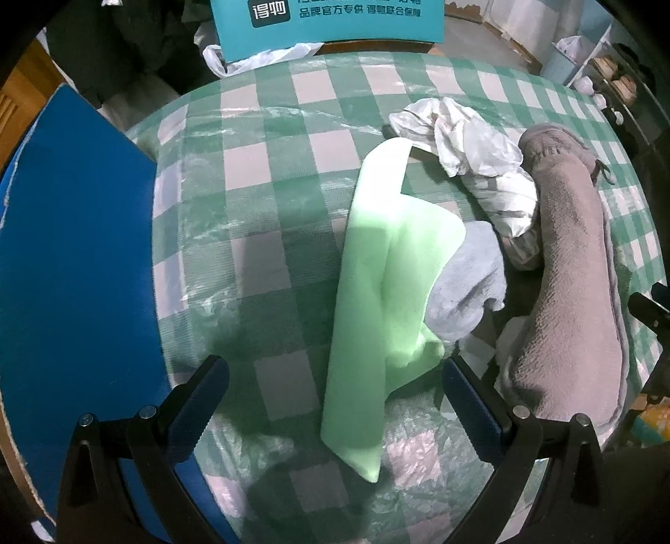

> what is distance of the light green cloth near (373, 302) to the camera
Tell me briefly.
Somewhere near 5.0 inches.
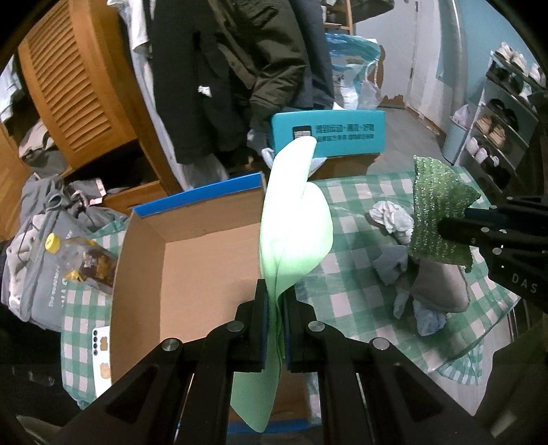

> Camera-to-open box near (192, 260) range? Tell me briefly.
13.8 inches or so.
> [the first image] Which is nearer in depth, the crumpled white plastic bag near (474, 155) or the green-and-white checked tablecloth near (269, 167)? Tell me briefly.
The crumpled white plastic bag.
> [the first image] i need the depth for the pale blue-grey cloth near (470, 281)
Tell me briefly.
I'd estimate 4.1 inches.
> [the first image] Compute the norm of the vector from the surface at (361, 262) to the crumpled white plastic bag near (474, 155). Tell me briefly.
Straight line: 3.8 inches.
